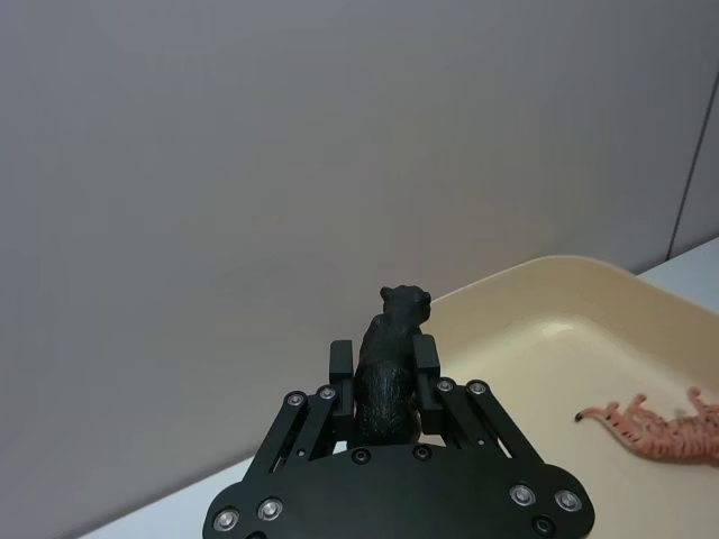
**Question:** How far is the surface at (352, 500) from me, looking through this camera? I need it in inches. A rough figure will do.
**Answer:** The surface at (352, 500) sits 4 inches from the camera.

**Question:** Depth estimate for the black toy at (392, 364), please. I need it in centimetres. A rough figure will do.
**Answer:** The black toy at (392, 364) lies at roughly 16 centimetres from the camera.

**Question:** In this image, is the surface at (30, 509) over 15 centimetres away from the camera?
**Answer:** yes

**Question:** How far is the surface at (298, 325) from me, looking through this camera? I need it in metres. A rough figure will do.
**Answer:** The camera sees the surface at (298, 325) at a depth of 0.33 metres.

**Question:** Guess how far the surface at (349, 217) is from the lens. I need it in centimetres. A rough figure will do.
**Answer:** Relative to the camera, the surface at (349, 217) sits at a depth of 32 centimetres.

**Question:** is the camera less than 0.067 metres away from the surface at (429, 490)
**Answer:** no

